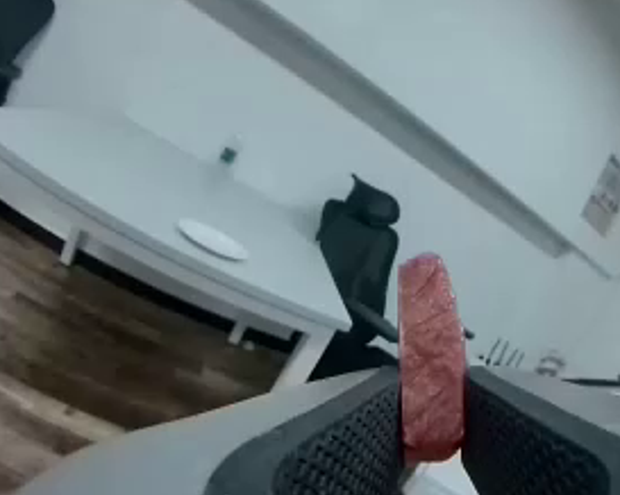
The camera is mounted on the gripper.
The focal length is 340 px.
[INFO] sensor-to-point at (423, 69) distance: 145 centimeters
[INFO] depth reading for the point at (248, 144): 162 centimeters
[INFO] the point at (103, 182)/the point at (487, 182) closer to camera: the point at (103, 182)
[INFO] the point at (198, 17) to the point at (103, 182) straight line: 107 centimeters
[INFO] the point at (280, 207) camera distance: 165 centimeters
